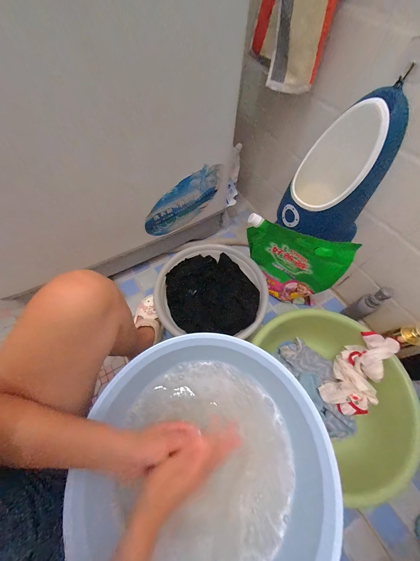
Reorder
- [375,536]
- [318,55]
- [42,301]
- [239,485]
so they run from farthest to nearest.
[375,536]
[318,55]
[239,485]
[42,301]

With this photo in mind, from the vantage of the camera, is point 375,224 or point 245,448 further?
point 375,224

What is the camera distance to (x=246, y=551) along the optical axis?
0.342 meters

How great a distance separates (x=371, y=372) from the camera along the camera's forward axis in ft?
1.873

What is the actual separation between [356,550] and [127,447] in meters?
0.712

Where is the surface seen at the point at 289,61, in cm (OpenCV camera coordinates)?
(18.6, -51.0, 51.1)

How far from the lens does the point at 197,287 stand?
2.486 ft

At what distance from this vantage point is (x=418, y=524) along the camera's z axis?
0.530 meters

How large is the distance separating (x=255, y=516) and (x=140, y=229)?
69.1 cm

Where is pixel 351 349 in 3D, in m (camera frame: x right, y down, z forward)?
(0.411, 0.198, 0.635)

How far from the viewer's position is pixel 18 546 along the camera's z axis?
0.276m

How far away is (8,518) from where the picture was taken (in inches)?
11.07

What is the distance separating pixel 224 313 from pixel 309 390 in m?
0.330

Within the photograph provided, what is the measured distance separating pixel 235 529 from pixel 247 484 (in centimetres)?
5.9

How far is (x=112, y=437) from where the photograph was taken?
0.988ft

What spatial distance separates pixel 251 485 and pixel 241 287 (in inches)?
20.01

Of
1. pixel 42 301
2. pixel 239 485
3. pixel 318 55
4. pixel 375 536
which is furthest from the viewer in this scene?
pixel 375 536

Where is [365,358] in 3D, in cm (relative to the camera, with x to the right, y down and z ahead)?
(41.5, 20.7, 58.5)

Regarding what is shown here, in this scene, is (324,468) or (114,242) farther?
(114,242)

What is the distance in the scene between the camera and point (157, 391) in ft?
1.480

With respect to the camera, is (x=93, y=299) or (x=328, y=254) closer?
(x=93, y=299)

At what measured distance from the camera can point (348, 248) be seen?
521 mm

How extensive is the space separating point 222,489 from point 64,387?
32.1 centimetres
